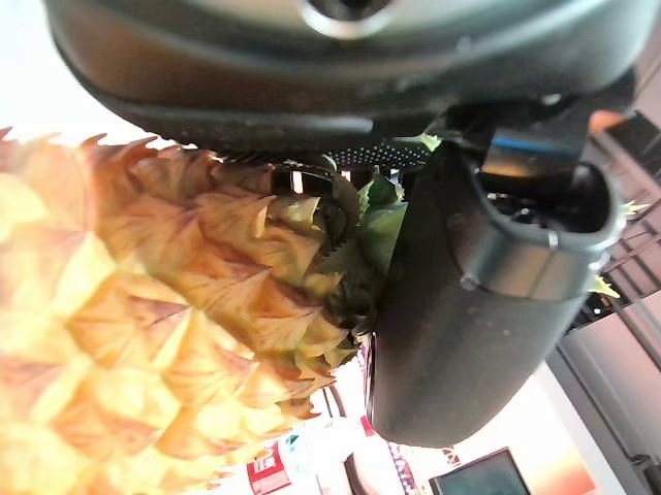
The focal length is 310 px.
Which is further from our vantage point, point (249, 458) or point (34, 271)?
point (249, 458)

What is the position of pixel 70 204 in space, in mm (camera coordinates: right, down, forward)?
(-60, -13, 69)

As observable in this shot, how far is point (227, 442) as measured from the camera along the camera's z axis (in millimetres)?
78

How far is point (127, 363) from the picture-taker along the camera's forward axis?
0.068 m

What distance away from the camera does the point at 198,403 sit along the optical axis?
0.075 m

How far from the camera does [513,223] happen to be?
0.051 m

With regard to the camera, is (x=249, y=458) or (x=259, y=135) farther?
(x=249, y=458)

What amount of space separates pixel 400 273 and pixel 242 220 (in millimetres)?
41

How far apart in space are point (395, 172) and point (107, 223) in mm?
72

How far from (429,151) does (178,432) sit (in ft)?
0.292

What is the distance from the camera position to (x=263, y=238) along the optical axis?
3.10 inches

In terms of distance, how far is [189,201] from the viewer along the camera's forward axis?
78 millimetres

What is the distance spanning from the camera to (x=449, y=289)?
61mm

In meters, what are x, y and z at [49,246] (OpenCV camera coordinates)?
(-0.062, -0.003, 0.065)

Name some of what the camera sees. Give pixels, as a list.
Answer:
- scaly skin [155, 308]

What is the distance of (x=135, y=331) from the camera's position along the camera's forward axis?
0.068 meters

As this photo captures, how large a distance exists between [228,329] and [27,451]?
0.044 metres

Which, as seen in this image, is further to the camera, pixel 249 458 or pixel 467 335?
pixel 249 458
